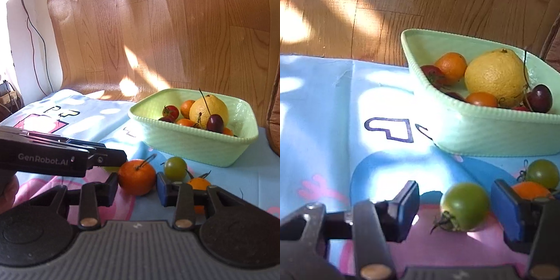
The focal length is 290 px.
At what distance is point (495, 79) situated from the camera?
0.26m

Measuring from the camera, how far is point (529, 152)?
9.14 inches

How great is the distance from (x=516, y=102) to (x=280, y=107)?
21.6 cm

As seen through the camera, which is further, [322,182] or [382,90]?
[382,90]

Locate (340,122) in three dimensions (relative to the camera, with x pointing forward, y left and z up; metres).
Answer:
(0.223, 0.064, 0.014)

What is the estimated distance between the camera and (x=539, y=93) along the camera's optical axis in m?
0.24

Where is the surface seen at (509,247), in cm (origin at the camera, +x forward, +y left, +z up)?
(16.0, -5.2, -6.6)

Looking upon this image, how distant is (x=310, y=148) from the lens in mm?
192

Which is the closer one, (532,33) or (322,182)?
(322,182)

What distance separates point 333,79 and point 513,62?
179 mm

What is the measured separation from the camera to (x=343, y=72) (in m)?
0.29

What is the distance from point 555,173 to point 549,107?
0.08m

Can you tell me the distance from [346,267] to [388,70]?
0.744 feet

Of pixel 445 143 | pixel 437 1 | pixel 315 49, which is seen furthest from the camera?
pixel 437 1

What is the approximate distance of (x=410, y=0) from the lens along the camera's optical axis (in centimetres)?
33.5

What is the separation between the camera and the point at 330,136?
20.7 centimetres

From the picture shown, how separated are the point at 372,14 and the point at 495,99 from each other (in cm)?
19.9

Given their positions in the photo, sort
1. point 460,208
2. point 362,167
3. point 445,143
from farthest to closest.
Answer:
point 445,143, point 362,167, point 460,208

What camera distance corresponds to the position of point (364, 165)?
0.634 ft

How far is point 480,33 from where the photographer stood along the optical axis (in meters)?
0.38

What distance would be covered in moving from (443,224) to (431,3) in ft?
0.95

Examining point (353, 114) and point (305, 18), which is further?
point (305, 18)

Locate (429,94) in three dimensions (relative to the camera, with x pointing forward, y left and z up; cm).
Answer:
(18.8, -0.6, 3.0)
